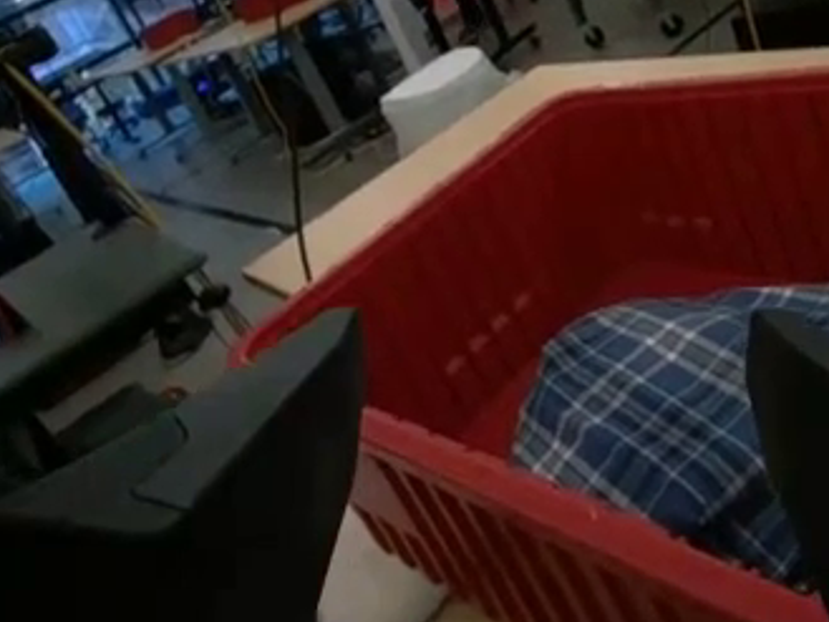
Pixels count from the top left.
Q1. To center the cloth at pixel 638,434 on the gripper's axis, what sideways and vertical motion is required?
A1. Right: 7.0 cm and down: 21.7 cm

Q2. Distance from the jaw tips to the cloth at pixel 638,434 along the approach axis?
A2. Around 27.7 cm

